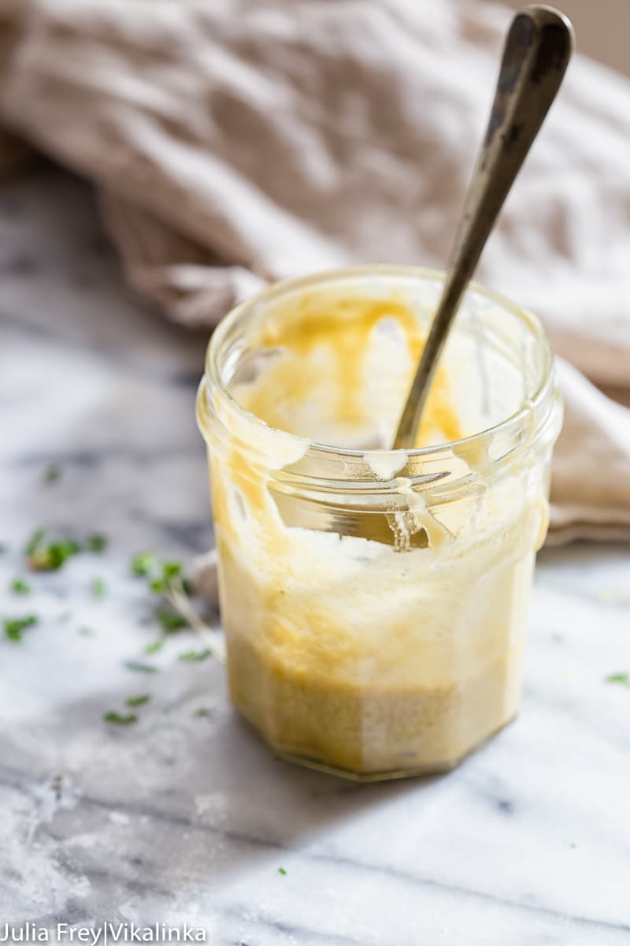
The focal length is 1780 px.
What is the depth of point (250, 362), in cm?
40.3
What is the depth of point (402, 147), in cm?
51.8
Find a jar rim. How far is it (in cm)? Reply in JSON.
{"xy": [383, 271], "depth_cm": 40.5}
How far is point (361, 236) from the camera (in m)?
0.508
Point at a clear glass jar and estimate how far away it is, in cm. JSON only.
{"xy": [375, 523], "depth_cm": 35.6}
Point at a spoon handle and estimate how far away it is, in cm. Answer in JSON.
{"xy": [495, 172], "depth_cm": 36.4}
